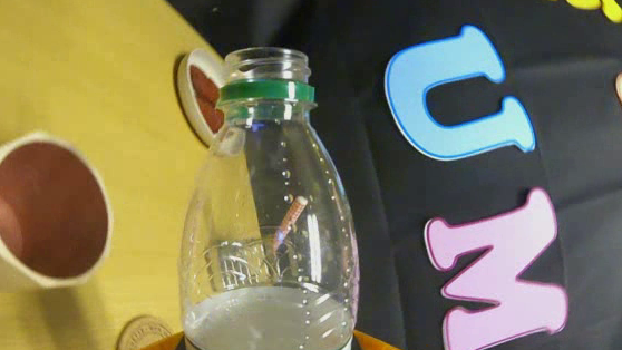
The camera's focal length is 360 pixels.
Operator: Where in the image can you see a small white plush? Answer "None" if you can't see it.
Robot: None
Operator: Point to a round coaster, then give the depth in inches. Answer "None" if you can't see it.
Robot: column 201, row 95, 23.9 in
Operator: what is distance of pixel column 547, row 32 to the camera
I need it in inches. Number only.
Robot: 28.6
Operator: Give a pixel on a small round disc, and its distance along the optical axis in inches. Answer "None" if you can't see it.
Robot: column 144, row 333, 10.1 in
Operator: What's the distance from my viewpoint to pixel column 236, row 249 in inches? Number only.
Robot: 3.9
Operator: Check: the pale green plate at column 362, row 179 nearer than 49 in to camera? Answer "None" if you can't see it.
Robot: None
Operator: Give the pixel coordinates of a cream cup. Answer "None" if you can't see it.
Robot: column 26, row 216
